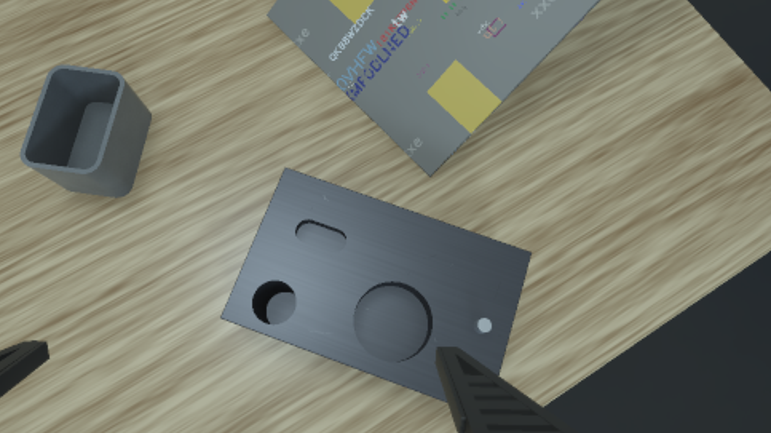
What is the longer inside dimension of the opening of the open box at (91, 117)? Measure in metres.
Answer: about 0.06 meters
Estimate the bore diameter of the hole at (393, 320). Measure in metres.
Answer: about 0.04 meters
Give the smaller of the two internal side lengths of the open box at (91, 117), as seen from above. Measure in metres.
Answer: about 0.04 meters
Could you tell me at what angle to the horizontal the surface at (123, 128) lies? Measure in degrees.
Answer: about 90 deg
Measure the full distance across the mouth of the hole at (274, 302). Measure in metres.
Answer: about 0.02 meters
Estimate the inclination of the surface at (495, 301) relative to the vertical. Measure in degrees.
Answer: about 90 deg
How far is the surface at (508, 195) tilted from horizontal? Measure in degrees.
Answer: about 0 deg
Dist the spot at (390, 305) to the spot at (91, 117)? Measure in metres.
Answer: about 0.23 meters
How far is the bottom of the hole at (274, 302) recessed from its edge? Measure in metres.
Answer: about 0.04 meters
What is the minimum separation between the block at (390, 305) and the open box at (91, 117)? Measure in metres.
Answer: about 0.10 meters
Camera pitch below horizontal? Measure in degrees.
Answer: about 72 deg
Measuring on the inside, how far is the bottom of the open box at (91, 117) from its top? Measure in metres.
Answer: about 0.04 meters
